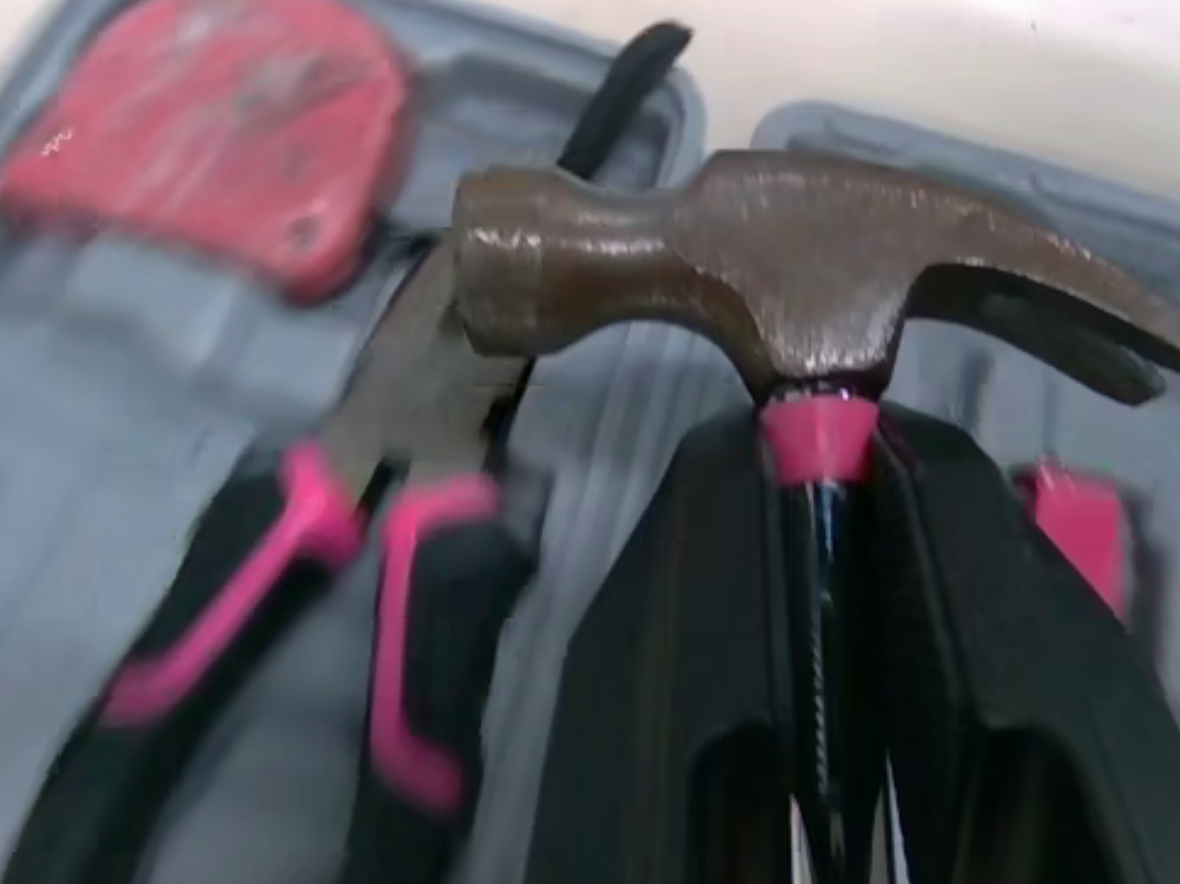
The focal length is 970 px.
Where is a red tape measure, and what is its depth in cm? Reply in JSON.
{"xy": [208, 125], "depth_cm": 17.2}
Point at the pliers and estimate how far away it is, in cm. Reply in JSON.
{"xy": [345, 553], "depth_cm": 15.0}
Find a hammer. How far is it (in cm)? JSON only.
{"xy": [822, 267], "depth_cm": 9.6}
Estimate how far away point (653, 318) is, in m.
0.102
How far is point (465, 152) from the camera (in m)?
0.188
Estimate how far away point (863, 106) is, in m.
0.218
